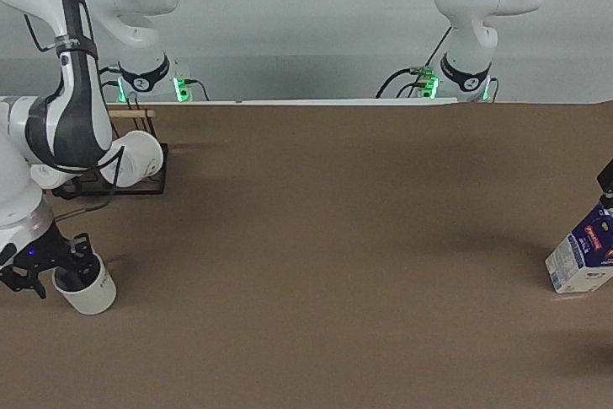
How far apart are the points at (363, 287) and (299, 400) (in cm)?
23.5
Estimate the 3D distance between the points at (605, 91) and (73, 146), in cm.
212.8
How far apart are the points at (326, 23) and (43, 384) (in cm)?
140.8
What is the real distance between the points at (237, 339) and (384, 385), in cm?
26.3
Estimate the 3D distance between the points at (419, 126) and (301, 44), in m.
0.811
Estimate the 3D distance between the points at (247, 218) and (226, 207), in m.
0.054
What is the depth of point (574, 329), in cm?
92.1
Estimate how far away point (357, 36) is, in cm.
184.6
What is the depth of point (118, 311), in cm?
92.5
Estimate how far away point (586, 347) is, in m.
0.902
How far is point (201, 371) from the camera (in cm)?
86.7
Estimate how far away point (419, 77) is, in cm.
144.7
